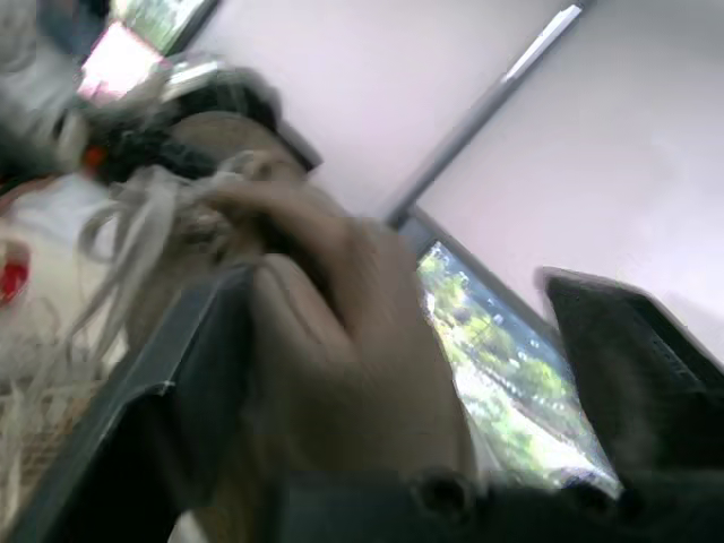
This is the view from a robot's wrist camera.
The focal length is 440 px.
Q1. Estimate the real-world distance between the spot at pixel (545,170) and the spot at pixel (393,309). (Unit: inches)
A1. 36.9 inches

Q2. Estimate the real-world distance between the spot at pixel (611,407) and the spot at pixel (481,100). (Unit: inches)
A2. 38.9 inches

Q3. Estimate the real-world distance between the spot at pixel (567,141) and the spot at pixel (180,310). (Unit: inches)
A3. 38.7 inches

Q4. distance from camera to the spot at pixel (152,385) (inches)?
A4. 2.4 inches

